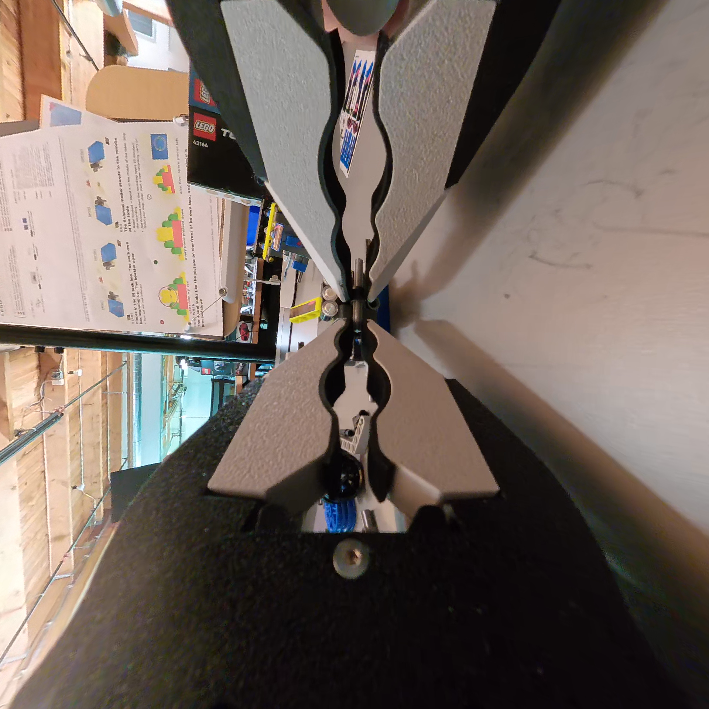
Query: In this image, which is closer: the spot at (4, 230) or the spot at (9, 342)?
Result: the spot at (4, 230)
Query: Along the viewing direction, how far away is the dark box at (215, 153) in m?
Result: 0.305 m
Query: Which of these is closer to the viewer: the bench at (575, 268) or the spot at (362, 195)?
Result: the bench at (575, 268)
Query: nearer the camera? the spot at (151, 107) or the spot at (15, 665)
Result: the spot at (151, 107)
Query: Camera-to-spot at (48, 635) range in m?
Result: 4.209 m
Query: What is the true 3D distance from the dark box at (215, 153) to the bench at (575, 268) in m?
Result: 0.353 m
